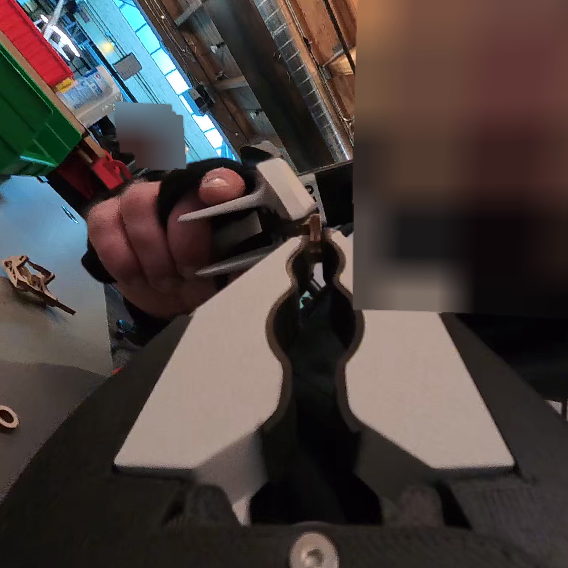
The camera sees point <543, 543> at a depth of 52 mm.
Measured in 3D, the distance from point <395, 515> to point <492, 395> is 28 mm.
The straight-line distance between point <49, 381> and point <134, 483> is 239 mm.
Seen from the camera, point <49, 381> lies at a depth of 268 mm.
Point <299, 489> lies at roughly 245 mm from the camera.
